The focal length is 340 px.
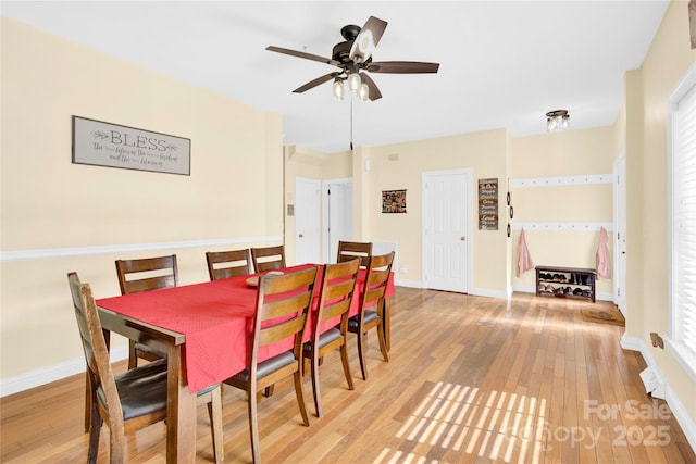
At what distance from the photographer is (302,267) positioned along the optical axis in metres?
3.02

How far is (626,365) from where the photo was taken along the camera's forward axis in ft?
9.33

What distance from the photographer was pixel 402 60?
3.07 metres

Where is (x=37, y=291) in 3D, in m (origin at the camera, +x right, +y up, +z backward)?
(-2.31, -0.44, -2.56)

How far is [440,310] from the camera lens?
15.0ft

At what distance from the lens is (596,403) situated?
2.26 metres

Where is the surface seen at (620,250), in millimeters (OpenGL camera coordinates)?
(3536, -240, -4469)

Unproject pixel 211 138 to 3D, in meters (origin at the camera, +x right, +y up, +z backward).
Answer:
(-1.49, 1.02, -3.75)

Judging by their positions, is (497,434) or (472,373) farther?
(472,373)

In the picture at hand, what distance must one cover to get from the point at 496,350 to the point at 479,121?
3149 millimetres

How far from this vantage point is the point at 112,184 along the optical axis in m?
2.96

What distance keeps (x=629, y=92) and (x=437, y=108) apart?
73.3 inches

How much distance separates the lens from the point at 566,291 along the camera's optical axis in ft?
17.3

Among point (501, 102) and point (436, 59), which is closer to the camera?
point (436, 59)

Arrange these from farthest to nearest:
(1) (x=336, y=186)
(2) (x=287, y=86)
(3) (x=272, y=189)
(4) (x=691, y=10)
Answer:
(1) (x=336, y=186) > (3) (x=272, y=189) > (2) (x=287, y=86) > (4) (x=691, y=10)

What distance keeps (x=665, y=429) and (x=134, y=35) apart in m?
4.40

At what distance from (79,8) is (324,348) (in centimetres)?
278

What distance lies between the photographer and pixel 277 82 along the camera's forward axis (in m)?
3.49

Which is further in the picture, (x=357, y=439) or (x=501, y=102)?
(x=501, y=102)

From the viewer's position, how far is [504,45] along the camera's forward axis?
2.77 meters

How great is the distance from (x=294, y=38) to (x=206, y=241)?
2.20 metres

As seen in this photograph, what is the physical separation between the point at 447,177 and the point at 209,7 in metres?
4.32

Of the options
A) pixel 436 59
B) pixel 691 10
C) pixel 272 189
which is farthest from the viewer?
pixel 272 189
